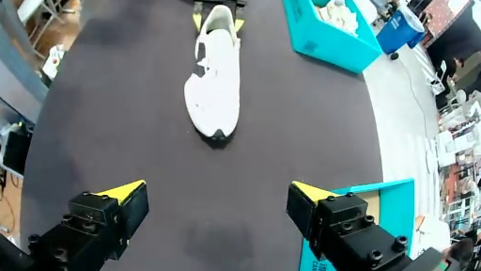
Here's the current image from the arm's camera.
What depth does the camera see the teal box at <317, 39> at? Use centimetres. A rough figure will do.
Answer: 49 centimetres
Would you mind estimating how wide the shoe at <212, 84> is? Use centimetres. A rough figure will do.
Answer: 9 centimetres
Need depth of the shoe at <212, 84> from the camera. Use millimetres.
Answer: 358 millimetres
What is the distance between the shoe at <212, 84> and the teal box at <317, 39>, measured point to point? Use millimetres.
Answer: 360 millimetres
